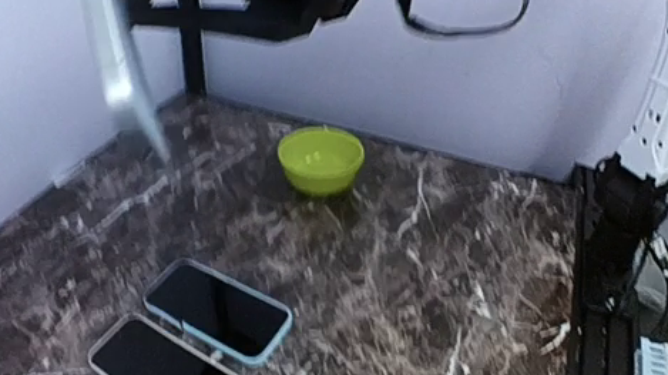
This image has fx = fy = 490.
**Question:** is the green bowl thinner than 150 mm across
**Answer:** yes

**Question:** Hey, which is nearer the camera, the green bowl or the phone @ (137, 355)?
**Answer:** the phone

